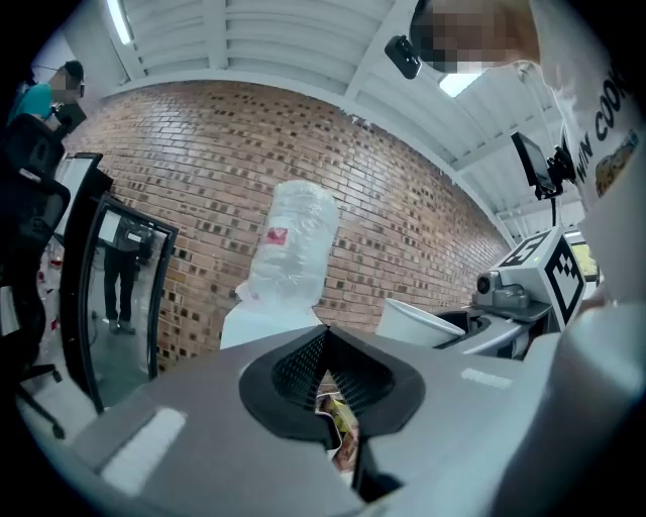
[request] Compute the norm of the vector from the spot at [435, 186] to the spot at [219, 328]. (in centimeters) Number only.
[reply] 202.6
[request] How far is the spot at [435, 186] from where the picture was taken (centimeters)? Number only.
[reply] 123.0
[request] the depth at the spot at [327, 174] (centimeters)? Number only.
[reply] 89.4
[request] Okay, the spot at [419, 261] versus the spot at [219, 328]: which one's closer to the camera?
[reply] spot at [219, 328]
